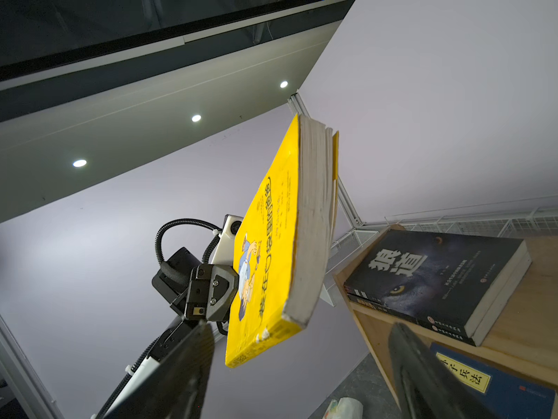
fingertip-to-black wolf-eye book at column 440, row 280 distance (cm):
27.2
